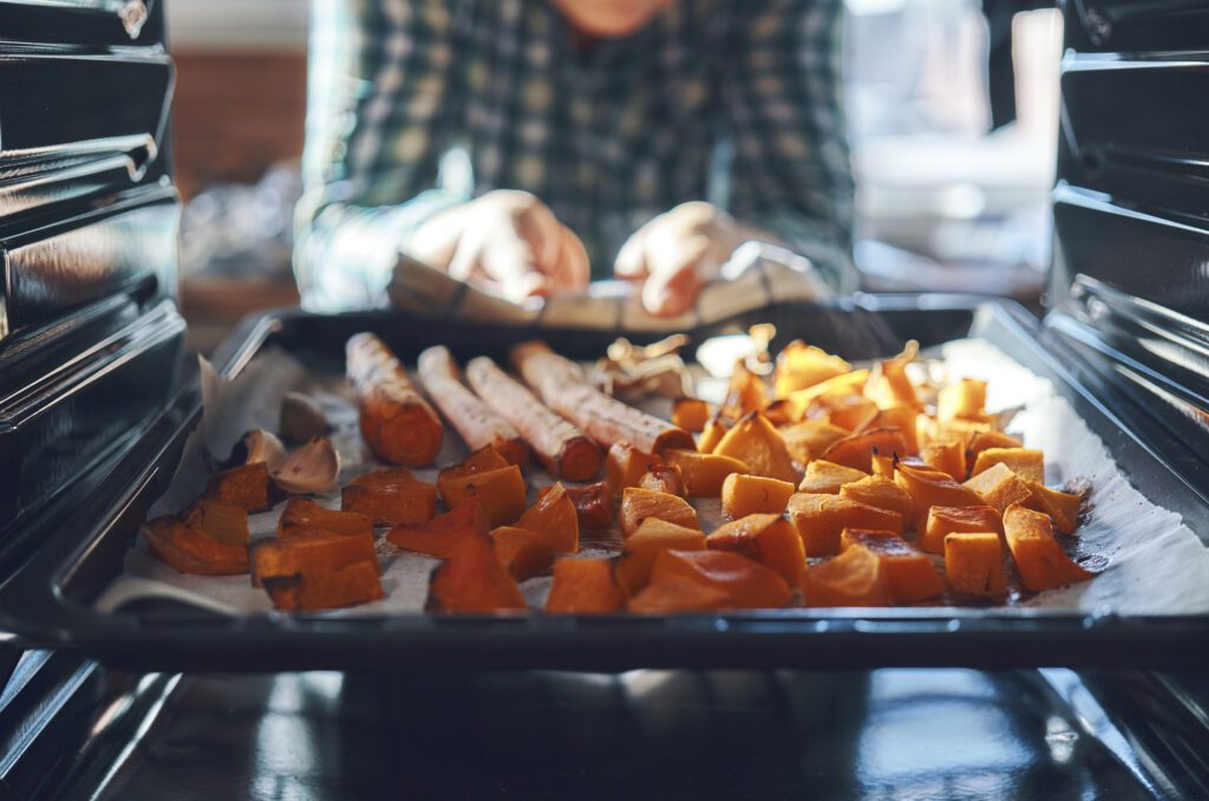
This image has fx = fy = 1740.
viewer distance to the whole roasted carrot @ (592, 402): 850 mm
the orange vegetable piece @ (725, 578) depth estimate: 650 mm
point-to-point distance the orange vegetable piece @ (725, 578)–the whole roasted carrot @ (592, 402): 216 mm
point (1189, 424) to point (1185, 419) dist: 4 mm
dist point (899, 493) to point (1007, 586): 63 mm
depth reading for point (1185, 419): 745 mm
